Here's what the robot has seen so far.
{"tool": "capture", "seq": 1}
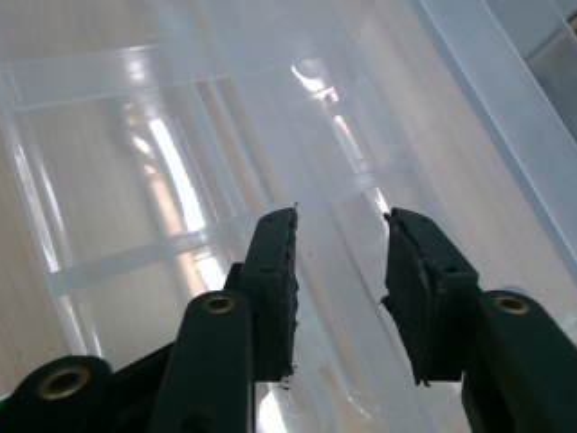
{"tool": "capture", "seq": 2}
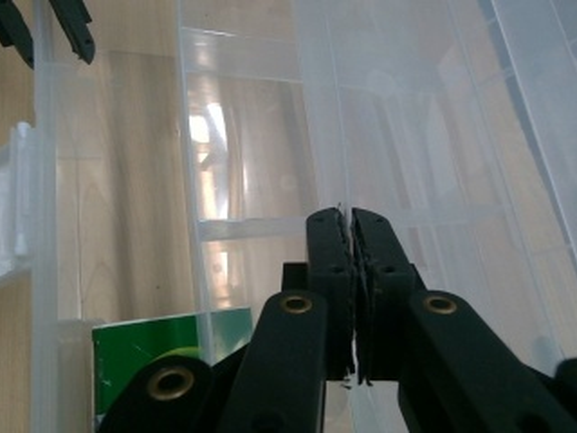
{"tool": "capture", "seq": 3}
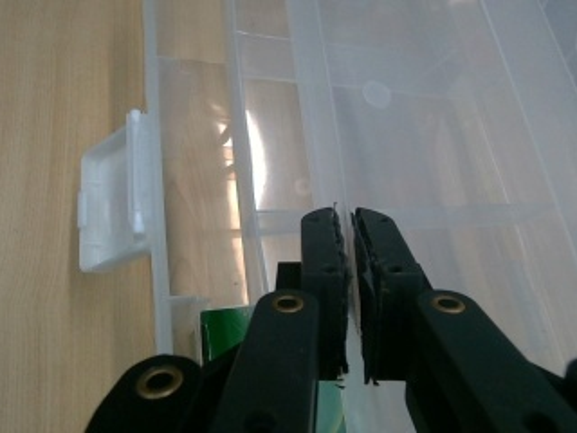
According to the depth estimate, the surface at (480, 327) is 2.4 inches from the camera.
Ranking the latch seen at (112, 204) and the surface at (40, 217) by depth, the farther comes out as the surface at (40, 217).
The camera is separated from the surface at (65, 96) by 11.3 inches.
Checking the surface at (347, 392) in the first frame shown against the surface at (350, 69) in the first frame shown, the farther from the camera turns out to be the surface at (350, 69) in the first frame shown.
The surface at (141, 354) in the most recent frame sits 9.5 inches from the camera.
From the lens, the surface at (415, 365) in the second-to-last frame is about 2.7 inches away.
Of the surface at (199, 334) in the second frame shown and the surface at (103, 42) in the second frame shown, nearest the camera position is the surface at (199, 334) in the second frame shown.
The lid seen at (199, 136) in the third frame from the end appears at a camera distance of 12.8 inches.
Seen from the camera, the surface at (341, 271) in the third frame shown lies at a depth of 3.1 inches.
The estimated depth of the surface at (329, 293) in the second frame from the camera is 3.1 inches.
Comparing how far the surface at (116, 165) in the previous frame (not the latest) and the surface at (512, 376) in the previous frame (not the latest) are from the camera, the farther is the surface at (116, 165) in the previous frame (not the latest).
